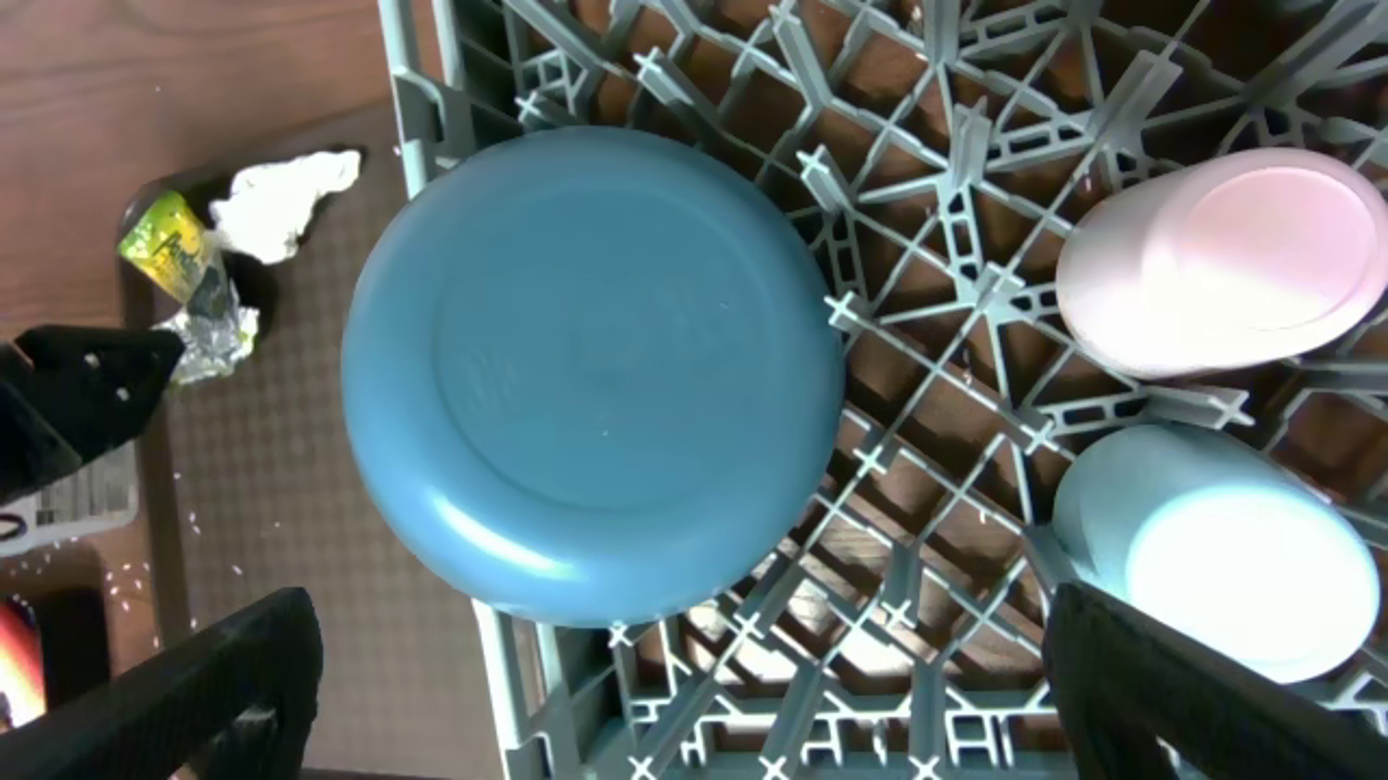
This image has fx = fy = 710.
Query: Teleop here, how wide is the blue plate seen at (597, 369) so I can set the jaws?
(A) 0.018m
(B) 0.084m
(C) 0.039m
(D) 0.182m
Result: D
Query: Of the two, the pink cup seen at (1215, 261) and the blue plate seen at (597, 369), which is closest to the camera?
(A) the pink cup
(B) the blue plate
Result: A
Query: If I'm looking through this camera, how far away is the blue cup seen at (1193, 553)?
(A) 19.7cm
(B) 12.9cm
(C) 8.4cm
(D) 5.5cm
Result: A
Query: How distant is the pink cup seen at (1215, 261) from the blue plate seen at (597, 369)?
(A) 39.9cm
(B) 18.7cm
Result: B
